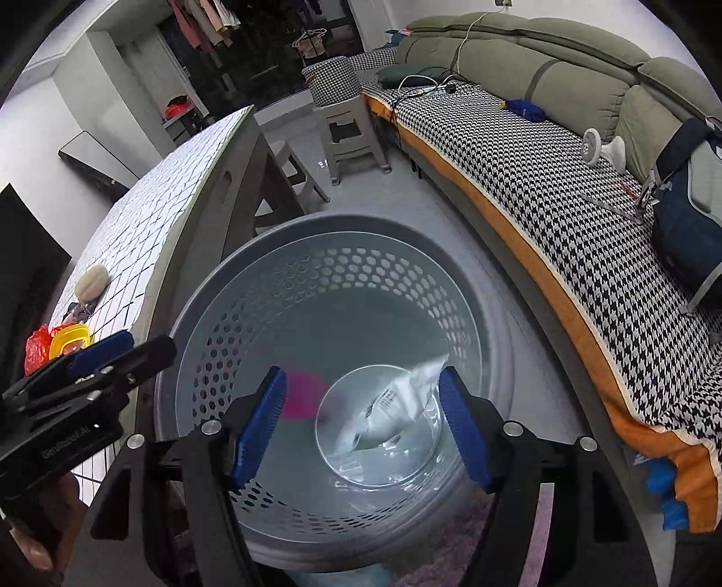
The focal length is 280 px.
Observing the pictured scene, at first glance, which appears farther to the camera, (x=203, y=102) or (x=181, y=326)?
(x=203, y=102)

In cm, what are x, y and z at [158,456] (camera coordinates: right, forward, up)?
(-6.4, 6.0, -4.6)

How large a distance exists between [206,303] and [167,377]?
0.259 feet

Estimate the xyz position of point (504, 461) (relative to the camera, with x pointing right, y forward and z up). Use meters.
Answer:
(0.041, 0.063, -0.044)

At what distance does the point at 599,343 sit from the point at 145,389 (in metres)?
0.637

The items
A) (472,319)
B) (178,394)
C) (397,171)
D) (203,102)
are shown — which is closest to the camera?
(472,319)

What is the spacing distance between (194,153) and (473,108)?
100.7cm

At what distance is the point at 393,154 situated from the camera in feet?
5.169

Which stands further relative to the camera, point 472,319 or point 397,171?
point 397,171

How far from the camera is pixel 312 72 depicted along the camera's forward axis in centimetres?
102.0

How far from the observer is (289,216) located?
3.645 ft

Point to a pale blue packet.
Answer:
[397, 407]

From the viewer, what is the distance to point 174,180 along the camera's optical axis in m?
0.437

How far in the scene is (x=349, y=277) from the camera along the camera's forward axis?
276 millimetres

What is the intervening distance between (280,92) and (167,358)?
3871mm

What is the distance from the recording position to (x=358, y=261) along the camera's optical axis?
25.4 cm

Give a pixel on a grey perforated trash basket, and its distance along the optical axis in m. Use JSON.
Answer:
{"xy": [343, 226], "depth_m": 0.228}

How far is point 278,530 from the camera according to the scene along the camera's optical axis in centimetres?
12.3

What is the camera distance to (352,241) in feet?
0.779
